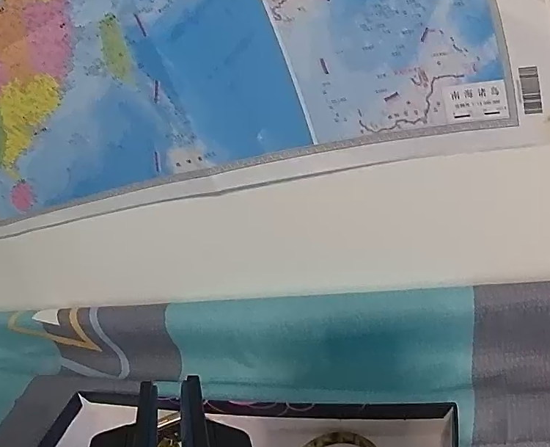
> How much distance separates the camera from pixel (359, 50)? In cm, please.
24.9cm
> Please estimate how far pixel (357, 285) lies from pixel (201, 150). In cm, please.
14.8cm
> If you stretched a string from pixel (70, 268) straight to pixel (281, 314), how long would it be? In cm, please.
21.9cm
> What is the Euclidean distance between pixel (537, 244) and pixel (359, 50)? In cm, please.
17.0cm
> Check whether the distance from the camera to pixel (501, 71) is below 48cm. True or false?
true
